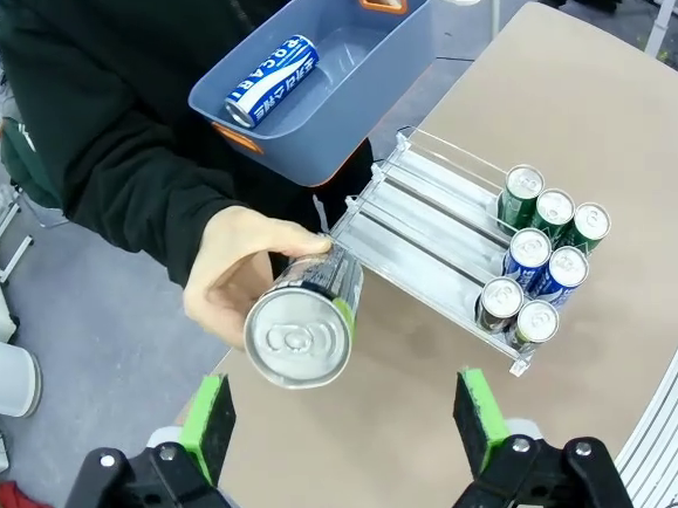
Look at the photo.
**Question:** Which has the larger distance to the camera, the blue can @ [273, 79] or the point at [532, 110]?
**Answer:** The point at [532, 110].

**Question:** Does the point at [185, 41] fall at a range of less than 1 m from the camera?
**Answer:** Yep.

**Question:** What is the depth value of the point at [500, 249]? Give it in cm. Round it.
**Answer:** 63 cm.

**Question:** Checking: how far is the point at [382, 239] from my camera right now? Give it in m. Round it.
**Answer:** 0.68 m.

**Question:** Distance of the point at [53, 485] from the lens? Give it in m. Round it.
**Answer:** 1.57 m.

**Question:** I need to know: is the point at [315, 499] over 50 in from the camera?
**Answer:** Nope.

